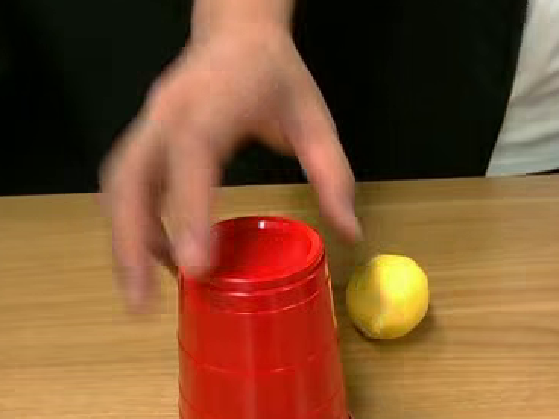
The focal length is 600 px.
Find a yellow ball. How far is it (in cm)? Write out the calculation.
Position in the image: (388, 298)
Opposite edges: (377, 338), (398, 254)
Size in the image = √((398 - 377)² + (338 - 254)²) = 87 px
True size ≈ 5.3 cm
Distance = focal length × true size / size in the image = 600 × 5.3 / 87 = 36.6 cm
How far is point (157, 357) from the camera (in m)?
0.38
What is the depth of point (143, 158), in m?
0.25
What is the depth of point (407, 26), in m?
0.58
